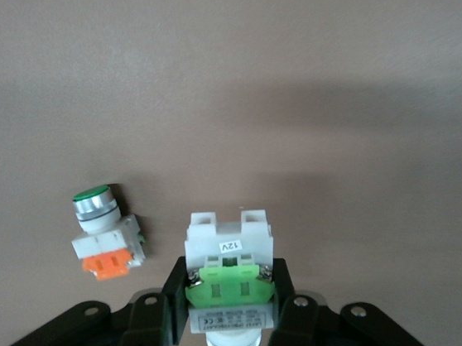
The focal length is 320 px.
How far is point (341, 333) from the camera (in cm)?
10.6
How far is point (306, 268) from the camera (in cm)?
25.7
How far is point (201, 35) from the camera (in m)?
0.21
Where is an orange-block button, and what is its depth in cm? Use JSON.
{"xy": [110, 265], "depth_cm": 22.7}
